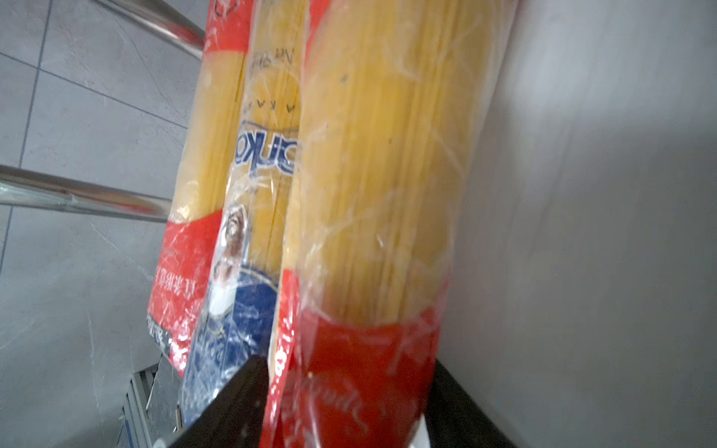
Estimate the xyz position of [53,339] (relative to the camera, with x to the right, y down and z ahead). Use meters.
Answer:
(-0.433, 0.163, 0.375)

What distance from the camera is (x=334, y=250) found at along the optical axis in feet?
0.244

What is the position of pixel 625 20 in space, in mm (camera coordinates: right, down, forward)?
(84, -56, 75)

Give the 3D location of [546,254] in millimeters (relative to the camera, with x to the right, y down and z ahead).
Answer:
(65, 9, 80)

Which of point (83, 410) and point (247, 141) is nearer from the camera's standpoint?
point (247, 141)

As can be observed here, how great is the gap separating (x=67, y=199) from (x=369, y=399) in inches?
10.93

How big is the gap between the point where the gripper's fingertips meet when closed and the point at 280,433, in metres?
0.027

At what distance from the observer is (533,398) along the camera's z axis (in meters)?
0.078

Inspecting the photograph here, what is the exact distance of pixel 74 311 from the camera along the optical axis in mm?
381

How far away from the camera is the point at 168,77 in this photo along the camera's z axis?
35.1cm

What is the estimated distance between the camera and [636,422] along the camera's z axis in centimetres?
6.6

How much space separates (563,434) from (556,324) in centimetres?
2.9

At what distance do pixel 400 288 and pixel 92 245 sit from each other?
479 millimetres

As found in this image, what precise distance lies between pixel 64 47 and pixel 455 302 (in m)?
0.450

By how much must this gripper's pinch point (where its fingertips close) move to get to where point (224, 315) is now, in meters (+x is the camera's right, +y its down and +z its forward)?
(-0.060, -0.006, 0.035)

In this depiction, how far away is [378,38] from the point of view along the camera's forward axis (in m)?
0.076

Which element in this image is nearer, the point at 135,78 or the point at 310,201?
the point at 310,201

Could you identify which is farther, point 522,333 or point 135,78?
point 135,78

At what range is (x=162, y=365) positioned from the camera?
1.325 ft

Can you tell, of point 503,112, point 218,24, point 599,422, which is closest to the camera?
point 599,422

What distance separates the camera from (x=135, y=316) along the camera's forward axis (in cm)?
44.5

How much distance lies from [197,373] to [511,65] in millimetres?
194

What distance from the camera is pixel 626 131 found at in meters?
0.073

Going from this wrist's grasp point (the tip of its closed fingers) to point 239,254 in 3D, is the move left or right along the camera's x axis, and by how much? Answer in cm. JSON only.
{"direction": "left", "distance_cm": 5.2}

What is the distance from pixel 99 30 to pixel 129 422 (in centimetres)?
58.5

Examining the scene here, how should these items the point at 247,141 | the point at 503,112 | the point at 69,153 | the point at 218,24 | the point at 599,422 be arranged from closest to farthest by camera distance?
the point at 599,422 → the point at 503,112 → the point at 247,141 → the point at 218,24 → the point at 69,153

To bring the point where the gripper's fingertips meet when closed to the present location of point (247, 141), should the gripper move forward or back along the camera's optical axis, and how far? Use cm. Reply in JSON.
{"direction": "forward", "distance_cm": 4.1}
